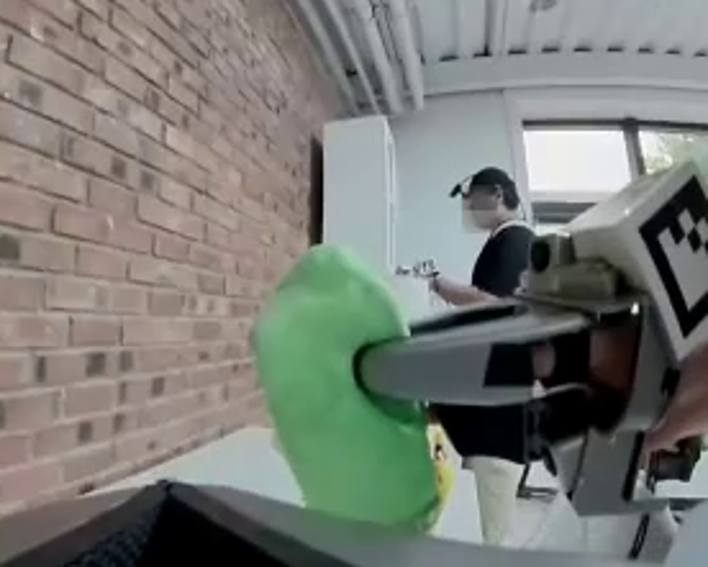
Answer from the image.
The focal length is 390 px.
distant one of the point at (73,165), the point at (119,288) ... The point at (119,288)
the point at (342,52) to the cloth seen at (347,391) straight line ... 273 centimeters
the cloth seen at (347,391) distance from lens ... 19 centimeters
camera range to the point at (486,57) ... 305 centimeters
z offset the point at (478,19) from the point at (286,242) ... 119 centimeters
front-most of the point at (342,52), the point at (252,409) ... The point at (252,409)
